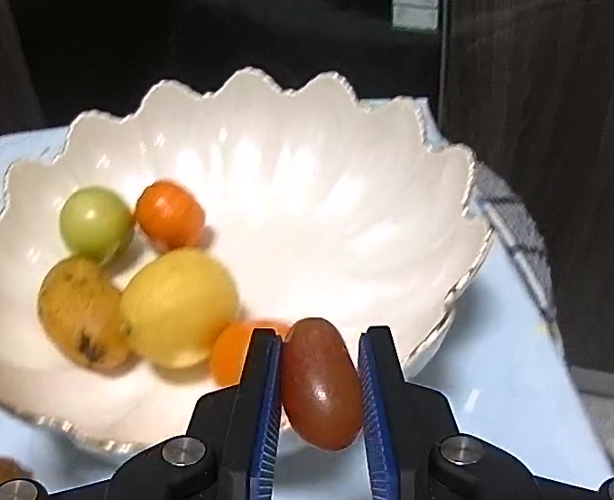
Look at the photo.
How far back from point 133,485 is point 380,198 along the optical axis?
0.258 metres
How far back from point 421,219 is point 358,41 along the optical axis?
0.204 metres
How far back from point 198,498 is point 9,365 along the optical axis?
0.159 metres
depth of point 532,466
0.220 metres
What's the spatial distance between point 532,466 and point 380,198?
0.179 metres
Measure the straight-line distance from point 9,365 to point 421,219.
0.227 metres
